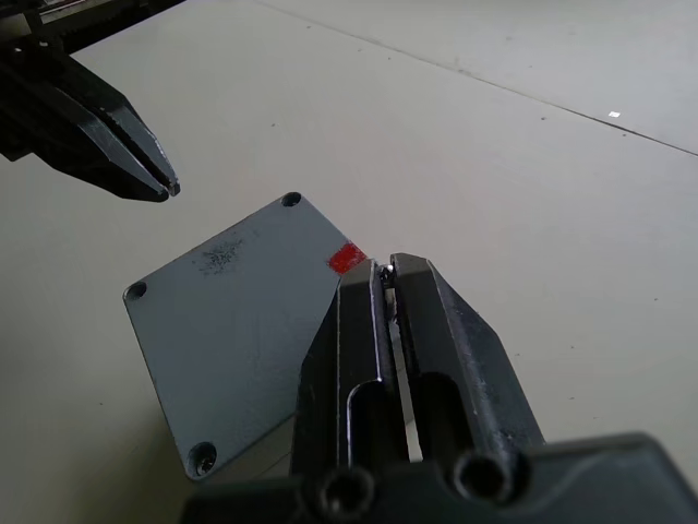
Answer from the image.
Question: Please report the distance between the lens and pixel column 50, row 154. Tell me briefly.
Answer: About 14.5cm from the camera.

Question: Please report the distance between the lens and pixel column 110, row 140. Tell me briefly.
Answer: About 14.9cm from the camera.

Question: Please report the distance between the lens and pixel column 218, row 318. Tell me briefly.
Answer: About 12.8cm from the camera.

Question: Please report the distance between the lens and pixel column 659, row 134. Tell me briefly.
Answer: About 23.6cm from the camera.

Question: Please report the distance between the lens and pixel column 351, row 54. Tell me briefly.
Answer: About 34.2cm from the camera.

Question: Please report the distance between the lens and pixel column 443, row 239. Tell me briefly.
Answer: About 20.7cm from the camera.

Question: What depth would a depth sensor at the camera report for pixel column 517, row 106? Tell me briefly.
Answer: Pixel column 517, row 106 sits about 26.7cm away.

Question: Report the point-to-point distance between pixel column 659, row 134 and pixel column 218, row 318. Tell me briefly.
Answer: About 25.3cm, straight-line.

